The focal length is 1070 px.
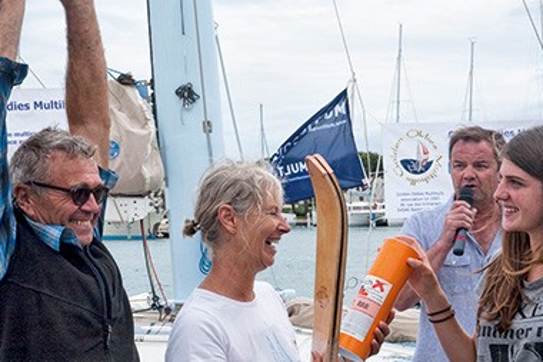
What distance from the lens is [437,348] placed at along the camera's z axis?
4234mm

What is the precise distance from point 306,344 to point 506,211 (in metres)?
3.23

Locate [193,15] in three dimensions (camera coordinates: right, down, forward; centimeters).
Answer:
(-46, -99, 641)

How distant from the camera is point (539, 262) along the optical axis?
8.68ft

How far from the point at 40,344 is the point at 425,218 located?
2189 millimetres

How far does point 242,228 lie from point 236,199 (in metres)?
0.08

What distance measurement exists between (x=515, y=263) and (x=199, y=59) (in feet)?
12.9

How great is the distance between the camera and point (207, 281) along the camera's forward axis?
2.94 meters

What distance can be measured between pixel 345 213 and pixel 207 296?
43cm

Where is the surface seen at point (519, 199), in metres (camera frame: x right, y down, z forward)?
(0.62, 0.05, 2.69)

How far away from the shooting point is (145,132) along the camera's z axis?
6825mm

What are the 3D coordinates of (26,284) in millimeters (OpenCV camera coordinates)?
(-598, 251, 2593)

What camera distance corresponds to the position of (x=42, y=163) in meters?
2.79

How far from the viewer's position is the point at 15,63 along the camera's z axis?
8.67 feet

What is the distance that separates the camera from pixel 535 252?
2.68 meters

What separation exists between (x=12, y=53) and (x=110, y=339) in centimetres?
76

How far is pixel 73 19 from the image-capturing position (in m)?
3.26

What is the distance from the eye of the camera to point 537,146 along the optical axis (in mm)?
2676
